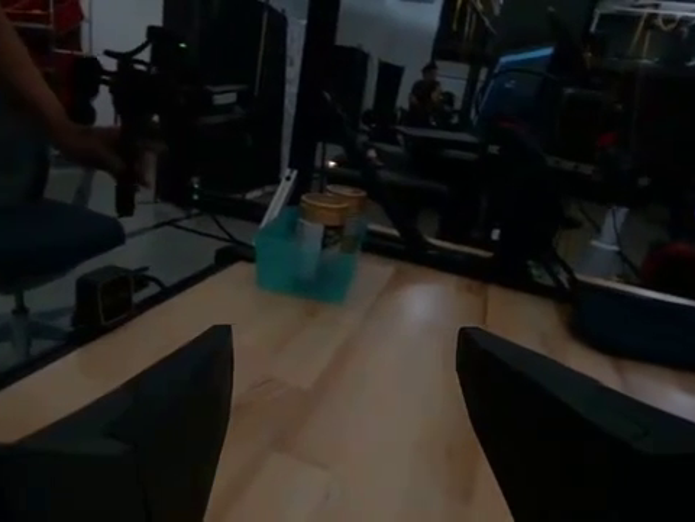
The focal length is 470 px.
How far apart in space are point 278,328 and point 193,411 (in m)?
0.42

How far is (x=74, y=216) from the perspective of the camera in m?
1.54

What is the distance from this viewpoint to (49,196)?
5.565 ft

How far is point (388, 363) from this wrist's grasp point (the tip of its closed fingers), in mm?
367

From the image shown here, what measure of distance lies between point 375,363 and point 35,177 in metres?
1.61

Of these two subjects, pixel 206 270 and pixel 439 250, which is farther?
pixel 439 250

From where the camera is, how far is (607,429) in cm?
6.4

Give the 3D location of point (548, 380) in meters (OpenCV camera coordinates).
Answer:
(0.032, 0.019, 0.079)

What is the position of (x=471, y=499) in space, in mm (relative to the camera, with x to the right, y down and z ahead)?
(82, 159, 319)

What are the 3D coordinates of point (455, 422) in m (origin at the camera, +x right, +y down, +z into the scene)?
(0.088, 0.133, 0.395)

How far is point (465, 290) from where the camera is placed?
69.6 cm

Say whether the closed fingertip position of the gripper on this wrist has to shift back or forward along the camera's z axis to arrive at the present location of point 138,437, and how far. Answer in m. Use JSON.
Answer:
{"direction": "back", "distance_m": 0.052}

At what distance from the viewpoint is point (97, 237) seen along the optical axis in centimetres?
147.1

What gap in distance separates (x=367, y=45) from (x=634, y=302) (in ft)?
16.89

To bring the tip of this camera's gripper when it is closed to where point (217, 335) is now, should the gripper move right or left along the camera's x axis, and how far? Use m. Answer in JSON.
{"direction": "left", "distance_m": 0.029}

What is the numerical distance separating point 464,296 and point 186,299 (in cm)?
37.8

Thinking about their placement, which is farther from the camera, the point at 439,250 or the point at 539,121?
the point at 439,250

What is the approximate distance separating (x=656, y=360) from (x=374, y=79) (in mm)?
5139

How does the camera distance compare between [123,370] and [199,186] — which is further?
[199,186]

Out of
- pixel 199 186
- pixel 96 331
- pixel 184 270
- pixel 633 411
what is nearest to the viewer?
pixel 633 411

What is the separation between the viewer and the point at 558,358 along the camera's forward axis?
1.772ft

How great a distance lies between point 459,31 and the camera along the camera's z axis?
15.476ft

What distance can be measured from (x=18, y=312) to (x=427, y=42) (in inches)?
180.14

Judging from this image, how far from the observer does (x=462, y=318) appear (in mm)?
602

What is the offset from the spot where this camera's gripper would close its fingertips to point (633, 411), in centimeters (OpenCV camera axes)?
(3.9, 0.2, -4.0)

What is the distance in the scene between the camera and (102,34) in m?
3.31

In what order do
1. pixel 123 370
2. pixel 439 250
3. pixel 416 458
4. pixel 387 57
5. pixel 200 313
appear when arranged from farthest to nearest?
pixel 387 57 → pixel 439 250 → pixel 200 313 → pixel 123 370 → pixel 416 458
